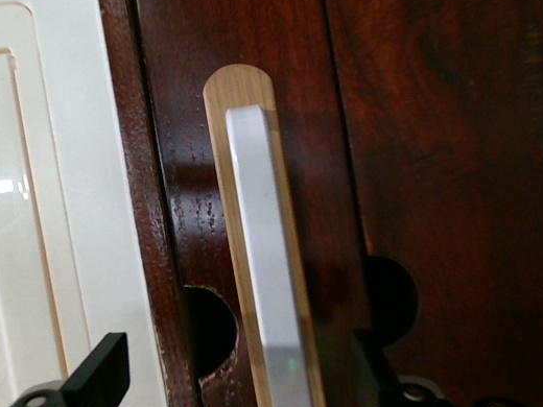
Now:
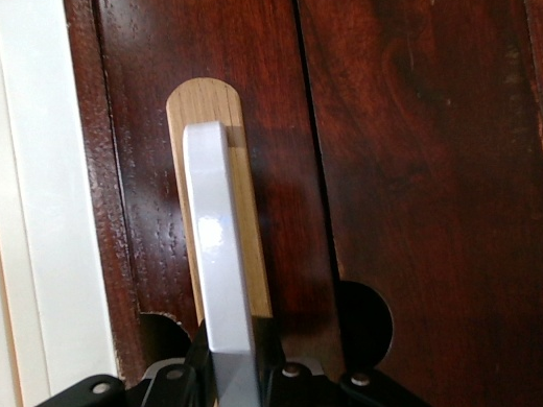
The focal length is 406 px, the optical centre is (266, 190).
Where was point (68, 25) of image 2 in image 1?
[102, 12]
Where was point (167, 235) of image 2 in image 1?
[206, 213]
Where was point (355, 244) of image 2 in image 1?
[382, 221]
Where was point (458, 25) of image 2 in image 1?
[481, 7]
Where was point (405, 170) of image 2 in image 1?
[430, 149]
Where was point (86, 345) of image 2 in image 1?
[126, 321]
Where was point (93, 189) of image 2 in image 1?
[130, 171]
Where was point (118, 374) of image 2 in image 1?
[158, 348]
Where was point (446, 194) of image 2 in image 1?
[469, 171]
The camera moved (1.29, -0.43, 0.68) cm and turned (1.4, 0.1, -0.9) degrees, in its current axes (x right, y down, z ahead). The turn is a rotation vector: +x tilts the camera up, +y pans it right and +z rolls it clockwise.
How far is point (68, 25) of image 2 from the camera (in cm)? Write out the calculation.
Match in image 1: (102, 12)
Lens distortion: small
With the camera's turn undone = (102, 12) rotated by (-1.4, -0.1, 0.9) degrees = (106, 21)
Disparity in x = 106 − 68 = 38 px
Pixels from centre = 106 − 266 = -160 px
Depth = (focal length × move right − pixels from centre × move ahead) / disparity = (406 × 1.29 − (-160) × 0.68) / 38 = (523.74 − (-108.8)) / 38 = 632.54 / 38 = 16.6 cm
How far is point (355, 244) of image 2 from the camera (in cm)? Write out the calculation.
Match in image 1: (382, 221)
Lens distortion: small
With the camera's turn undone = (382, 221) rotated by (-1.4, -0.1, 0.9) degrees = (381, 233)
Disparity in x = 381 − 355 = 26 px
Pixels from centre = 381 − 266 = 115 px
Depth = (focal length × move right − pixels from centre × move ahead) / disparity = (406 × 1.29 − 115 × 0.68) / 26 = (523.74 − 78.2) / 26 = 445.54 / 26 = 17.1 cm
